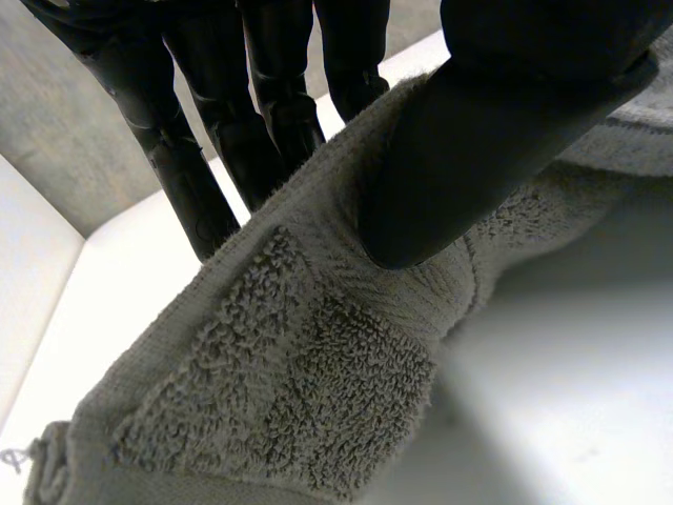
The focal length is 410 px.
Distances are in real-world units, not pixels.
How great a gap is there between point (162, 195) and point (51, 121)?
0.579ft

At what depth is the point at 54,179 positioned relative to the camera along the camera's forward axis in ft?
2.025

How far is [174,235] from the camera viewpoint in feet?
1.613

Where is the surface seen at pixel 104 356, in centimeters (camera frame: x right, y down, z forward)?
(-19.9, 8.5, 34.9)

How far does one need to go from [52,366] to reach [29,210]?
290mm

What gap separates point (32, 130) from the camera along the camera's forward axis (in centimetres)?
58.1

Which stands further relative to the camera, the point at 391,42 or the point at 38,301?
the point at 391,42

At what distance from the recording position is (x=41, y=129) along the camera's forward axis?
584mm

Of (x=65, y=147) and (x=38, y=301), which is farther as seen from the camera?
(x=65, y=147)

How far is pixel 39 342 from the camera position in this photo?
431mm

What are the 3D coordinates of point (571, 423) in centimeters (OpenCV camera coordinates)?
(9.5, 6.8, 16.6)

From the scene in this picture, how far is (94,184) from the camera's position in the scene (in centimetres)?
63.9

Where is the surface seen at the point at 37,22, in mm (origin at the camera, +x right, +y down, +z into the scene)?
(-389, -303, 531)

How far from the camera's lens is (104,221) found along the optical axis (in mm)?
668

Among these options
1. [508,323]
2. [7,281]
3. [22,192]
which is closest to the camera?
[508,323]

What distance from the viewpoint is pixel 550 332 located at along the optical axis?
192 millimetres

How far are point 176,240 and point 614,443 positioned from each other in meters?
0.441

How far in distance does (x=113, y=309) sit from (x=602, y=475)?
41.5 centimetres

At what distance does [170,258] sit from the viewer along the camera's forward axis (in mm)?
444

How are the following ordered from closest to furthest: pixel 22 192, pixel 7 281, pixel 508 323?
pixel 508 323 → pixel 7 281 → pixel 22 192

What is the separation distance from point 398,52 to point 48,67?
20.46 inches

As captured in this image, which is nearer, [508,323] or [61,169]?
[508,323]

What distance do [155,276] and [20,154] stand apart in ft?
1.163
